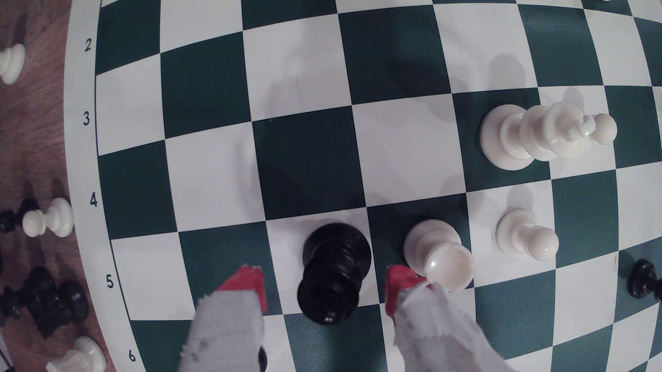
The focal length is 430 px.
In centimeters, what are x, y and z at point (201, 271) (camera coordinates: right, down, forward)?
(-5.7, 3.0, 15.6)

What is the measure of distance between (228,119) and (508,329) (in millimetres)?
139

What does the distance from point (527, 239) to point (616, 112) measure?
80 millimetres

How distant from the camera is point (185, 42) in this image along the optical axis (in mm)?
150

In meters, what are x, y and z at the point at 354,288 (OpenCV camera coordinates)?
(0.002, 0.024, 0.106)

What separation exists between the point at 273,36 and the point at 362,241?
0.08 metres

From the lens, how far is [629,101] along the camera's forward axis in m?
0.15

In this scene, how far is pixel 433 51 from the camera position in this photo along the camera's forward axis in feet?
0.49

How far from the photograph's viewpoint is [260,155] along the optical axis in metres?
0.15

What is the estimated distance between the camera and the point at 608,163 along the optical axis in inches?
5.92

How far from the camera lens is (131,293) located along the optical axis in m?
0.16

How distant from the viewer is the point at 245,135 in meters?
0.15

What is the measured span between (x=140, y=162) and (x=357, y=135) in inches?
3.45

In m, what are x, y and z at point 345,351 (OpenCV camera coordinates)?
(-0.001, 0.062, 0.158)

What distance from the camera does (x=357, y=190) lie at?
15.3cm

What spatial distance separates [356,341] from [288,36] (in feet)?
0.39

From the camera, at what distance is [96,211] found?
0.16m

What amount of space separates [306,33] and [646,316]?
210 mm
